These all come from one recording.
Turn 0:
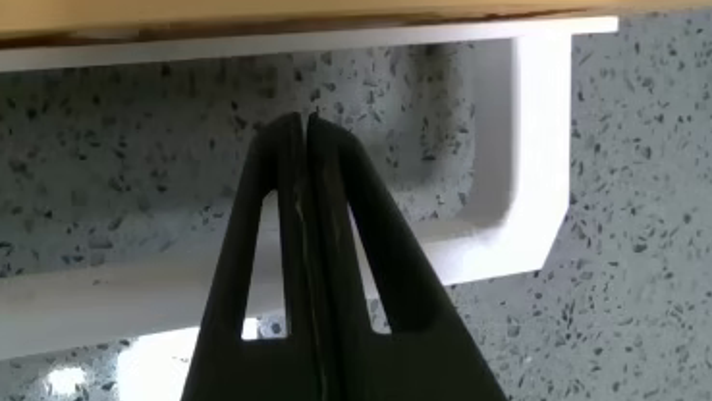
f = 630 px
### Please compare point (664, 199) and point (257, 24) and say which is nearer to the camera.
point (257, 24)

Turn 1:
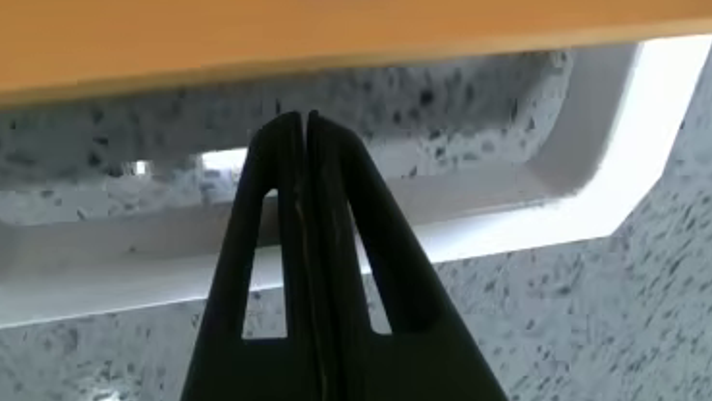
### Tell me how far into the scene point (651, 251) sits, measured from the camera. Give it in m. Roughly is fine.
roughly 0.21 m

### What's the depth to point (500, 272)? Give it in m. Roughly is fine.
roughly 0.19 m

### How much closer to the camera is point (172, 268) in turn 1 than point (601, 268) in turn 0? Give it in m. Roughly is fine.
0.10 m

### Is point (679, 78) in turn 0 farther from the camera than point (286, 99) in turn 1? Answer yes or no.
yes

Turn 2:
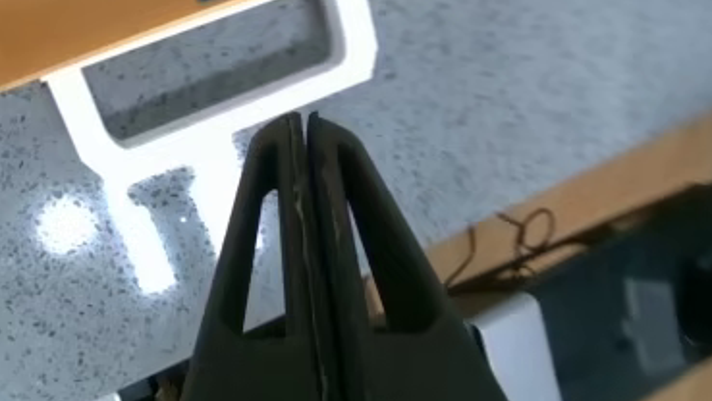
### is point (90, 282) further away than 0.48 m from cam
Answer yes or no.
no

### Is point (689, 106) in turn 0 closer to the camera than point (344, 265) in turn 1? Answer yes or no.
no

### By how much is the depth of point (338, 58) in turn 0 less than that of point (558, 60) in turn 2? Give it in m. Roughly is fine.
0.23 m

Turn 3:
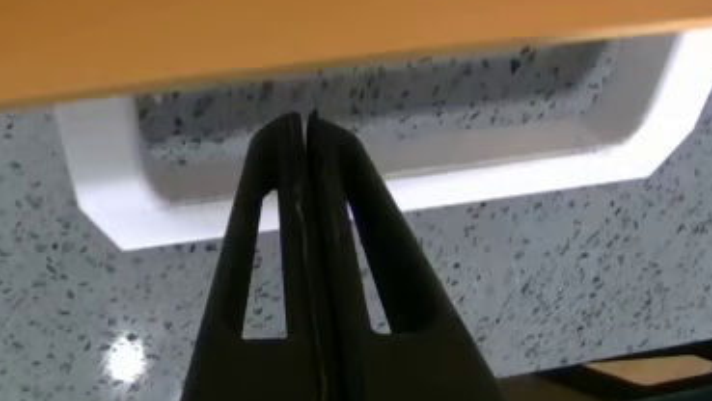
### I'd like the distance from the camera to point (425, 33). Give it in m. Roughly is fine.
roughly 0.09 m

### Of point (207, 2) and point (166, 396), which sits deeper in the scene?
point (166, 396)

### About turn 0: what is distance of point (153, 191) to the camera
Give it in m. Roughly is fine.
roughly 0.15 m

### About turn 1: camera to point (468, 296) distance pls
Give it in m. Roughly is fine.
roughly 0.19 m

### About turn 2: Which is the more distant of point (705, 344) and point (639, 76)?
point (705, 344)

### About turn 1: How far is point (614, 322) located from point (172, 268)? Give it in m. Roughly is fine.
roughly 0.16 m

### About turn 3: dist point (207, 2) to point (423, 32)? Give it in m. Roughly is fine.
roughly 0.03 m

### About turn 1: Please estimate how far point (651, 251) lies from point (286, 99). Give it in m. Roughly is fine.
roughly 0.13 m

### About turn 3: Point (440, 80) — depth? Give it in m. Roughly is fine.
roughly 0.17 m

